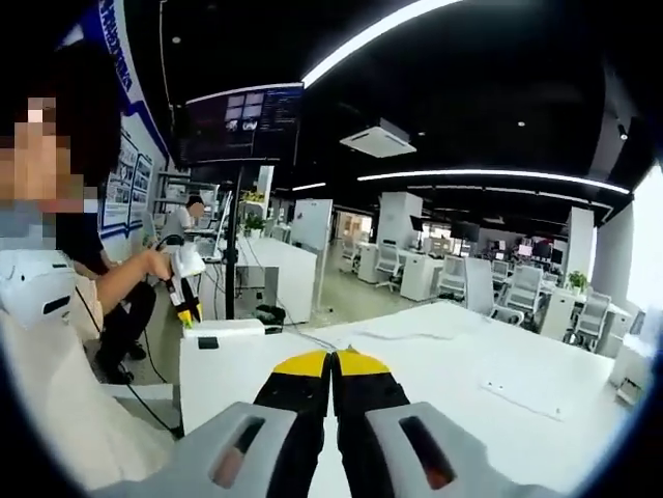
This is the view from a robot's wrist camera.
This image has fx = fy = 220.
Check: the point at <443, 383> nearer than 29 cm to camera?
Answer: no
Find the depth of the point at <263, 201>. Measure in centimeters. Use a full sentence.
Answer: The estimated depth of the point at <263, 201> from the camera is 326.2 cm.
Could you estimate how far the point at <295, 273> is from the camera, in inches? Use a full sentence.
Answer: The point at <295, 273> appears at a camera distance of 81.2 in.
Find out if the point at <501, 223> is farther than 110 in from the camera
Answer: yes
